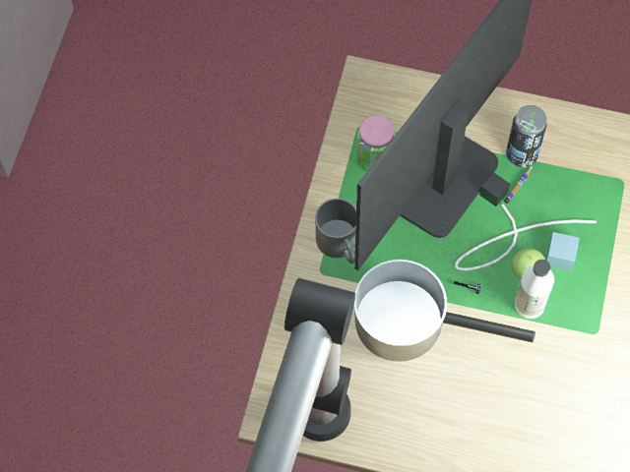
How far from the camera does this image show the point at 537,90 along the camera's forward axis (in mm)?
3857

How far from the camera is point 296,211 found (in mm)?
3716

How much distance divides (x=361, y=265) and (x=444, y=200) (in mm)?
255

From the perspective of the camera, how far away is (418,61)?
12.799 feet

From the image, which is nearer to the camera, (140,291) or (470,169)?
(470,169)

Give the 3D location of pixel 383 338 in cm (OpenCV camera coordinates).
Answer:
(12.9, 19.4, 268.6)

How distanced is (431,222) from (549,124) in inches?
13.09

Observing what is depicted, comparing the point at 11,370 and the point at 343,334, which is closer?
the point at 343,334

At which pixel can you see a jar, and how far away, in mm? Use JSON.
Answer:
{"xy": [373, 139], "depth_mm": 2732}

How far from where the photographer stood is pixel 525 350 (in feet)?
8.783

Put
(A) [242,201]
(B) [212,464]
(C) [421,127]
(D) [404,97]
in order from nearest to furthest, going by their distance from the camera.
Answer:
1. (C) [421,127]
2. (D) [404,97]
3. (B) [212,464]
4. (A) [242,201]

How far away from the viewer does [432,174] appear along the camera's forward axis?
2.822 metres

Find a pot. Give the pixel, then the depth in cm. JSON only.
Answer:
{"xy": [410, 312], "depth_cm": 270.8}

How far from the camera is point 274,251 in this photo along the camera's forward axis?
12.041 feet

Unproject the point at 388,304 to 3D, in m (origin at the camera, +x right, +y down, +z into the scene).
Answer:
(0.140, 0.130, 2.715)

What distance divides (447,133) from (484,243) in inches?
11.16

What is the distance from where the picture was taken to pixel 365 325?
2.697 meters

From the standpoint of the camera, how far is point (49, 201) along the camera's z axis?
3.739 m

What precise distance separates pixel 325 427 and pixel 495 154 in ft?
2.195
